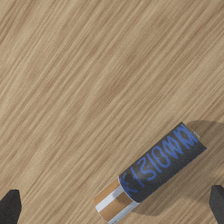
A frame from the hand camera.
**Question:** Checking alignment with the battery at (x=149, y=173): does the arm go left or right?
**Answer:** right

